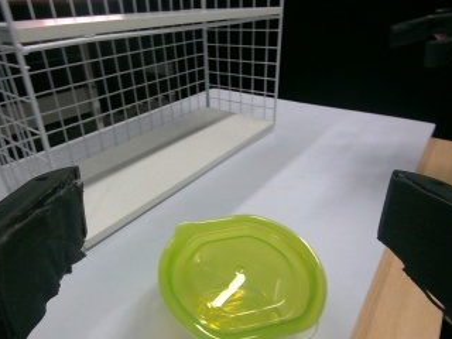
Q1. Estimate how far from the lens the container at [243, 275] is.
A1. About 19.6 cm from the camera.

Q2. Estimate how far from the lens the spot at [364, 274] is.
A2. About 27.4 cm from the camera.

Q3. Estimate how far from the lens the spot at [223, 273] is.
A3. About 19.8 cm from the camera.

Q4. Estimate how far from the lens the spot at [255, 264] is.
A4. About 20.4 cm from the camera.

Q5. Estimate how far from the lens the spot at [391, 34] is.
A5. About 37.5 cm from the camera.

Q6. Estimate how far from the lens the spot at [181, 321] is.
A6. About 16.2 cm from the camera.

